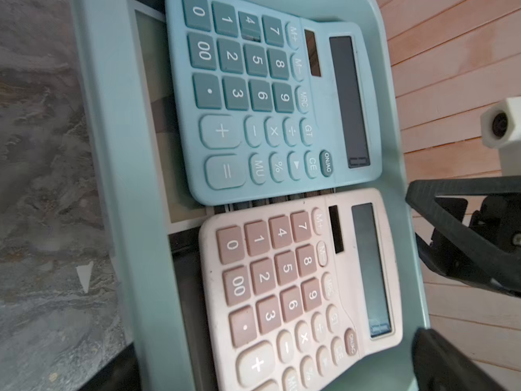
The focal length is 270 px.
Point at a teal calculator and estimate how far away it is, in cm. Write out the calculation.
Position in the image: (264, 91)
Endpoints: (262, 7), (288, 194)
Size in pixels = √((288 - 262)² + (194 - 7)²) = 189 px
Actual size ≈ 10.5 cm
Depth = focal length · actual size / size in pixels = 270 · 10.5 / 189 = 15.0 cm
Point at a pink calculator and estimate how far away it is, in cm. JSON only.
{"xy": [295, 296], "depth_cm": 14.6}
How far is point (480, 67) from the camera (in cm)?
48.7
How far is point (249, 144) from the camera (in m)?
0.142
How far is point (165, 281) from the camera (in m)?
0.075
